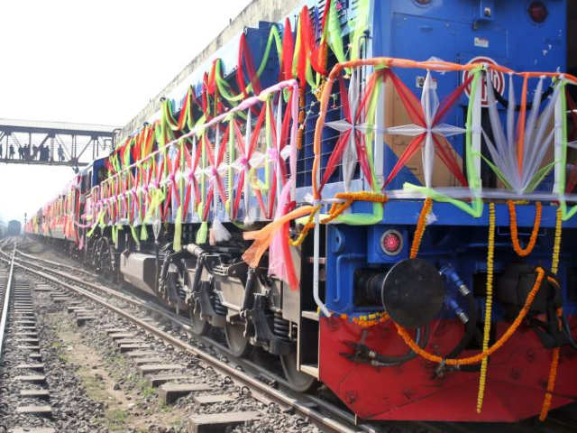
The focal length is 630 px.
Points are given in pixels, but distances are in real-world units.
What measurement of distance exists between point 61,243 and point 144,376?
28.9 metres

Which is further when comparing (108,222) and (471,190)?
(108,222)

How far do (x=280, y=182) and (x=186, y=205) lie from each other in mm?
3101

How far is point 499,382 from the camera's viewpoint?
15.2 feet

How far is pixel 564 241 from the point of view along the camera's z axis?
15.7 ft

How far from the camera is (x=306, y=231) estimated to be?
4465mm

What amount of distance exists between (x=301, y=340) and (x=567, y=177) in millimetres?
2538

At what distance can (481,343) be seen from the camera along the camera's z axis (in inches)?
178

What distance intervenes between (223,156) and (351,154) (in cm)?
263

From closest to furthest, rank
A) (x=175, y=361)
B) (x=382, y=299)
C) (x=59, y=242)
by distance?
(x=382, y=299), (x=175, y=361), (x=59, y=242)

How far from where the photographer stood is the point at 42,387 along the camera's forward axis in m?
6.45

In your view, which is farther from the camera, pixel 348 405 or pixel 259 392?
pixel 259 392

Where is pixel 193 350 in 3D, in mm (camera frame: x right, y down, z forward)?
(-1158, 1630, 7621)

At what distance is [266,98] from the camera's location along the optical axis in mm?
5633

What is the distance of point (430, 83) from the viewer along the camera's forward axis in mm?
4293

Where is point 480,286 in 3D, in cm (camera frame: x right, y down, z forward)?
(142, 52, 464)

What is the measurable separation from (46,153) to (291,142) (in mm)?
38010

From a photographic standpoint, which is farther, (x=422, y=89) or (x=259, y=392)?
(x=259, y=392)

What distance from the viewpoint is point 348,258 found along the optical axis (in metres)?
4.35

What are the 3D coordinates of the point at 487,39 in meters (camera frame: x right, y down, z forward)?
(1.60, -1.42, 5.02)

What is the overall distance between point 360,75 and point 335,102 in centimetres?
44

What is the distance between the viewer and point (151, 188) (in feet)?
32.8

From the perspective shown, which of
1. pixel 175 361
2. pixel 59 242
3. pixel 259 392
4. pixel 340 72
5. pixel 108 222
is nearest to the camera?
pixel 340 72
